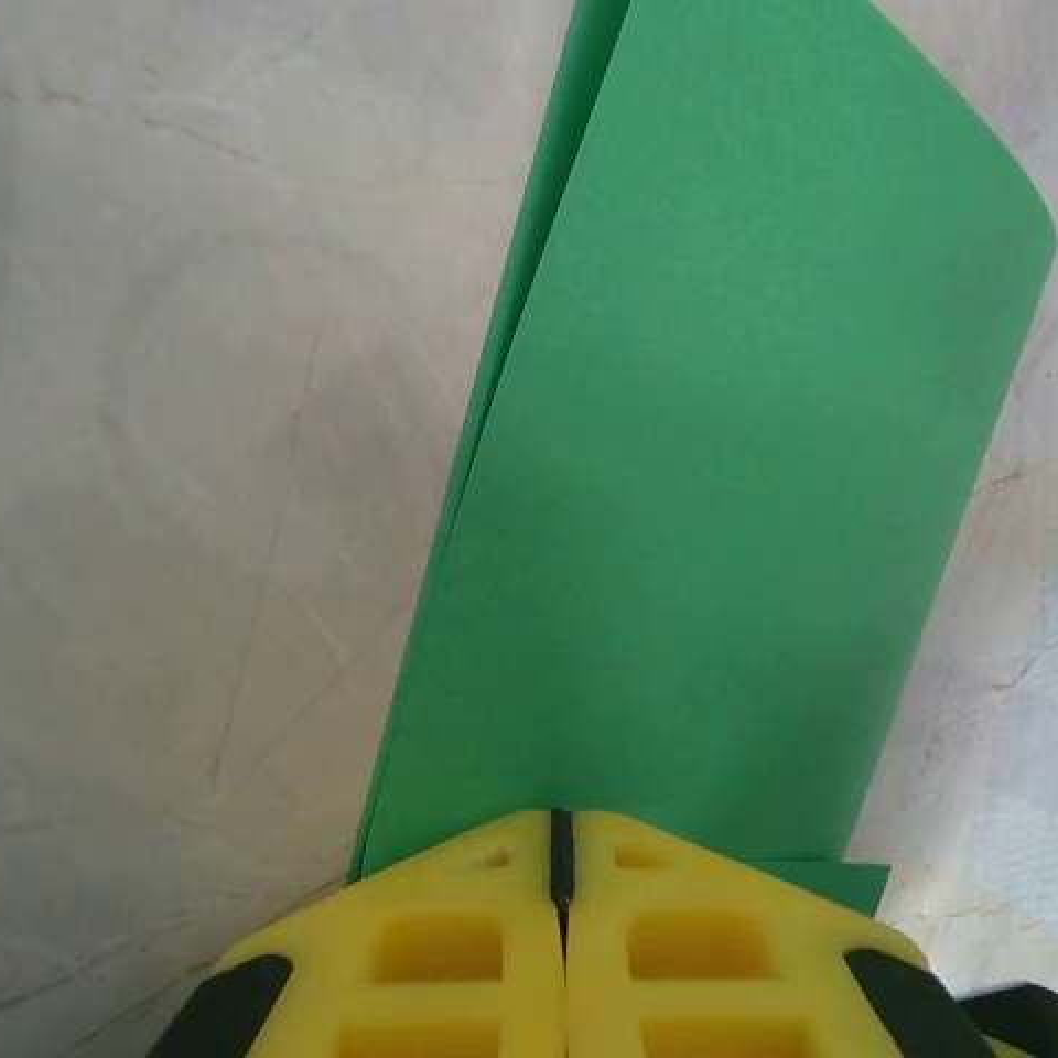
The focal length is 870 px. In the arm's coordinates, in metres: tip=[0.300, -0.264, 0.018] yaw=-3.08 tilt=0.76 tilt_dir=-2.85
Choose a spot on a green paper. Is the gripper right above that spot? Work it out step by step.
Green paper: pixel (737, 397)
Going straight down, the gripper lands at: (547, 848)
Offset right in the picture: about 0.026 m
Offset up in the picture: about 0.046 m
Picture right, in the arm's axes = (cos(yaw), sin(yaw)) = (cos(-3.08), sin(-3.08)) = (-0.998, -0.062)
Picture up, in the arm's axes = (-sin(yaw), cos(yaw)) = (0.062, -0.998)
Move = offset right * picture right + offset up * picture up = 0.026 * (-0.998, -0.062) + 0.046 * (0.062, -0.998) = (-0.023, -0.048) m
New position = tip + move = (0.300, -0.264) + (-0.023, -0.048) = (0.277, -0.312) m
Distance to move = sqrt((-0.023)^2 + (-0.048)^2) = 0.053 m
Lined up (within 0.02 m)? 0.053 >= 0.02, so no
